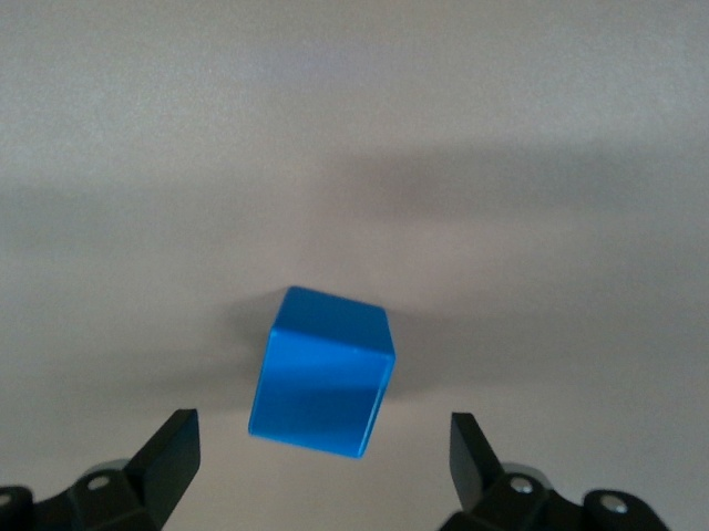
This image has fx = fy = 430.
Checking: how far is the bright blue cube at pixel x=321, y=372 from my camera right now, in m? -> 0.166 m
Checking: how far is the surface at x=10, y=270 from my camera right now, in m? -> 0.198 m
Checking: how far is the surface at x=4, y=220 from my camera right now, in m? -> 0.191 m
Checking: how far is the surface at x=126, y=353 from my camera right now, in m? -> 0.213 m
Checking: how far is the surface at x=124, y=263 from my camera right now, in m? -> 0.199 m
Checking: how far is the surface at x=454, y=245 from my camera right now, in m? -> 0.203 m
